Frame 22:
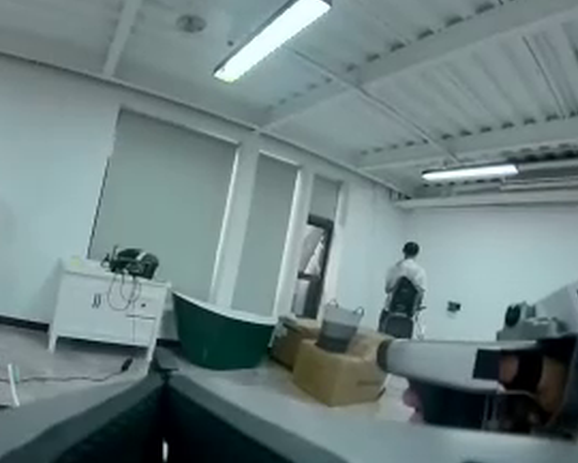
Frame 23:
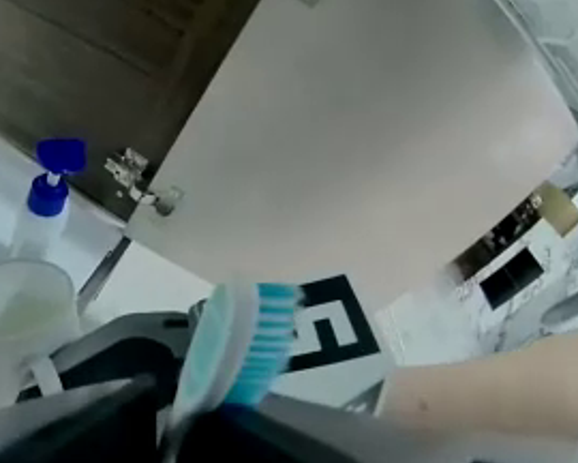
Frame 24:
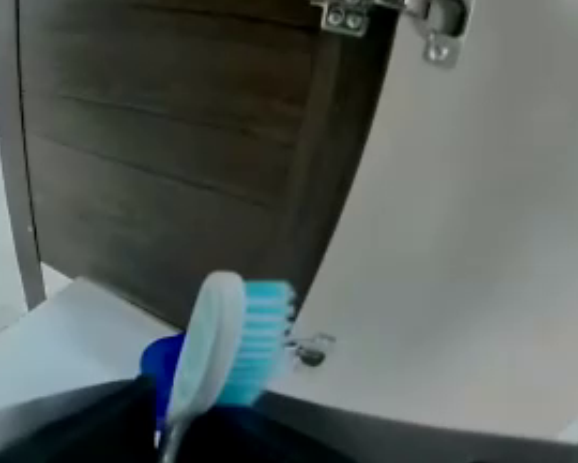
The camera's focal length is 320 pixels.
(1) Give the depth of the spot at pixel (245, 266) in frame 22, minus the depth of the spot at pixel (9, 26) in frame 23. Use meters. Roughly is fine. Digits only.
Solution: 3.8
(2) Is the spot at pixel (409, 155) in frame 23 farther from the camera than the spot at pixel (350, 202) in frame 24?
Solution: yes
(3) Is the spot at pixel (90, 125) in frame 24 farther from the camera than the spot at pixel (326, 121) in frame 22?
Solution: no
